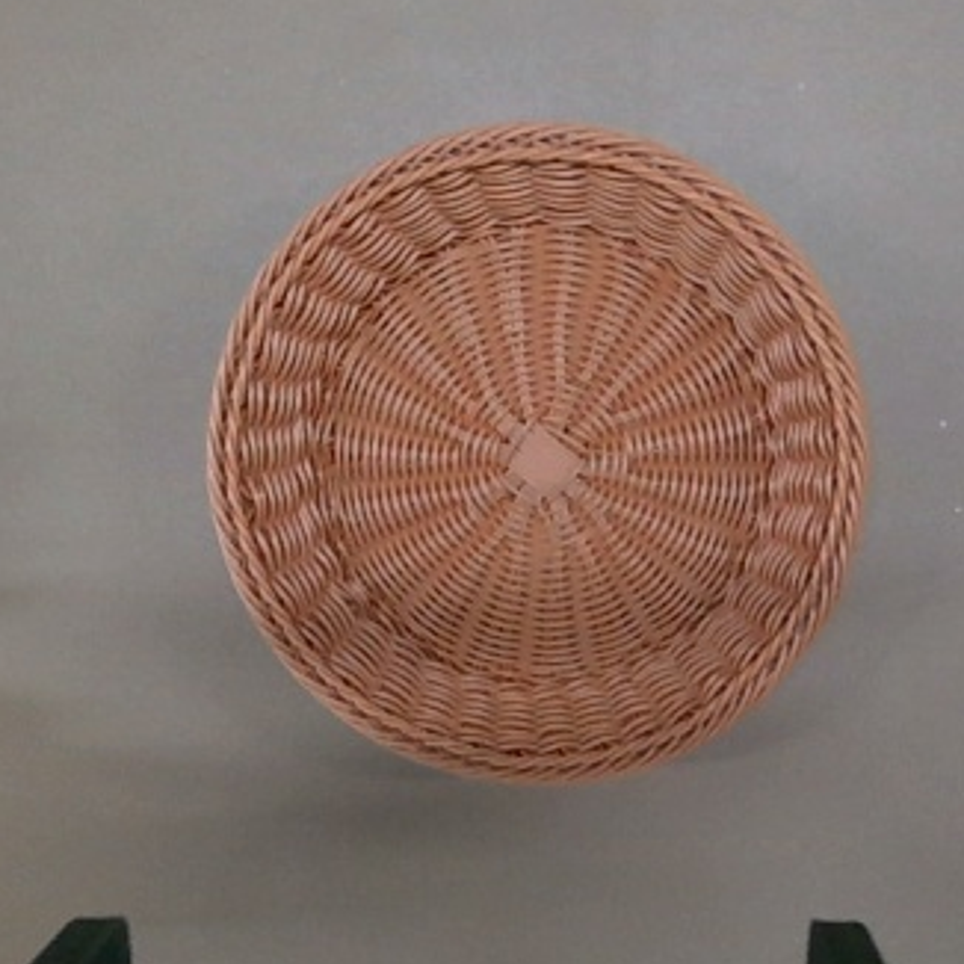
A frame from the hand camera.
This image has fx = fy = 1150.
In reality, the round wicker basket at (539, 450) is 28.9 centimetres wide.
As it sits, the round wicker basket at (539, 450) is 5.5 centimetres tall.
